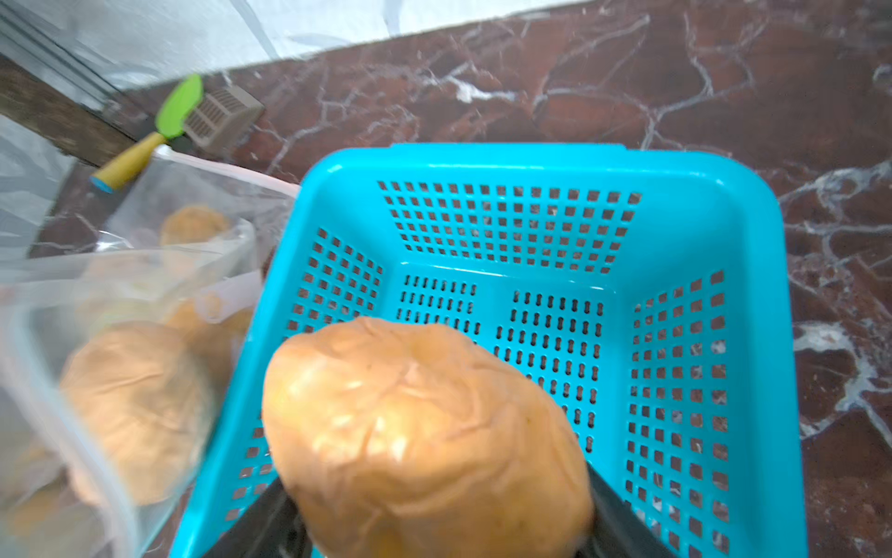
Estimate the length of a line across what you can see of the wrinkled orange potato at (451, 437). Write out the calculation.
Actual size ≈ 7.1 cm
Endpoints: (266, 437), (577, 437)
Apparent size = 577 − 266 = 311 px
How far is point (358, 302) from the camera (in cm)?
26.8
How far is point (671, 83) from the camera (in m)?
0.28
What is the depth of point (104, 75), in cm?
56.8
